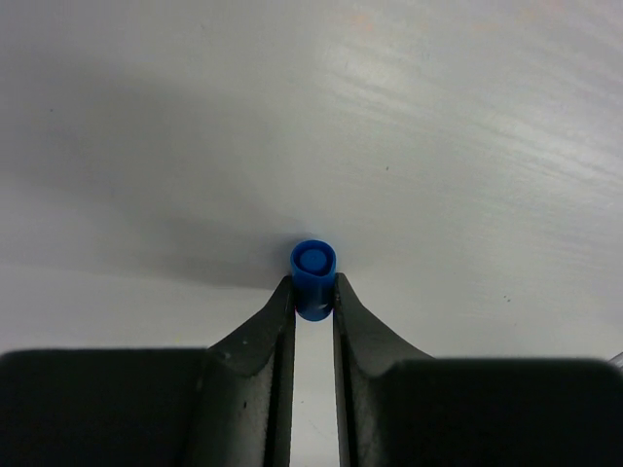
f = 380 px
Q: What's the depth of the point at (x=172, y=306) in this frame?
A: 14.8 cm or so.
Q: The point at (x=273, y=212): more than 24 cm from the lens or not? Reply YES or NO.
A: NO.
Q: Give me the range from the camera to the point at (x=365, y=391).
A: Roughly 4.5 cm.
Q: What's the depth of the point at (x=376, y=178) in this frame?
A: Maybe 12.2 cm.
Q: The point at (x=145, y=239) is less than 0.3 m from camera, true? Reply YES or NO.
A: YES.
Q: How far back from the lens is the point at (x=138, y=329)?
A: Somewhere near 15.4 cm.
